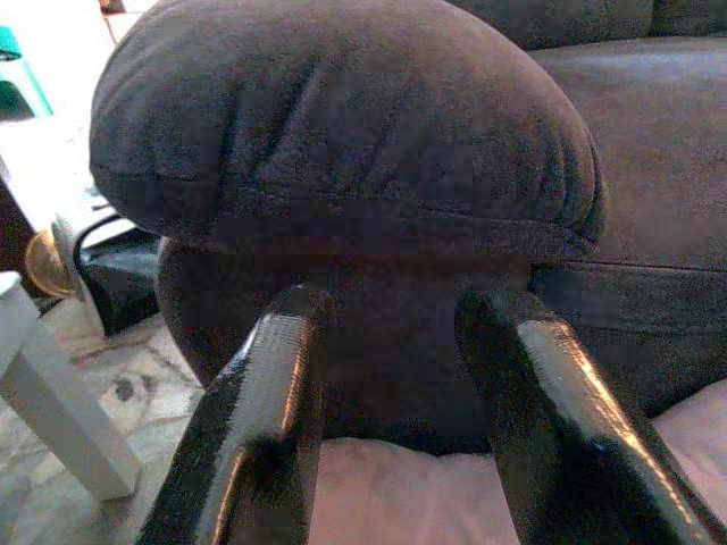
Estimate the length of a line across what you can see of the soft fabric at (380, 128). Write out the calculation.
Real span ≈ 21.6 cm
Endpoints: (92, 125), (587, 131)
Apparent span = √((587 - 92)² + (131 - 125)²) = 495 px
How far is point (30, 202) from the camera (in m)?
0.88
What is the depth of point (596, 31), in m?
0.70
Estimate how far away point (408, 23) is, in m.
0.19
